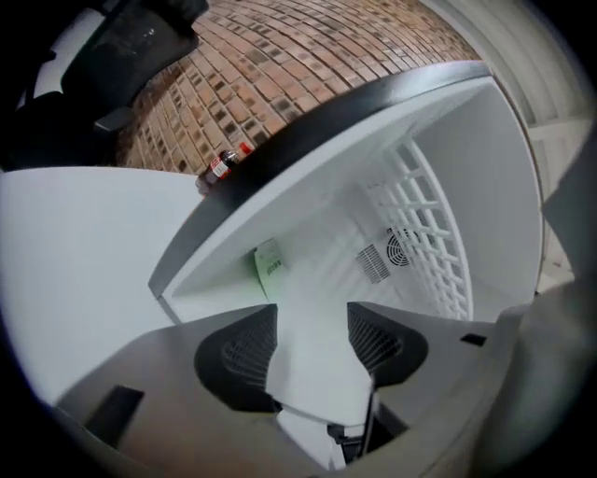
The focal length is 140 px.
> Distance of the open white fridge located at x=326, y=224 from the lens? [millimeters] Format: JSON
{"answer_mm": 285}
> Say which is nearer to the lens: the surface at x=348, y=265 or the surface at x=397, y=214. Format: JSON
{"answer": "surface at x=397, y=214"}
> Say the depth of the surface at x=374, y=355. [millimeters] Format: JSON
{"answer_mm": 60}
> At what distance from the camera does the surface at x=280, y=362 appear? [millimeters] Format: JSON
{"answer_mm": 183}
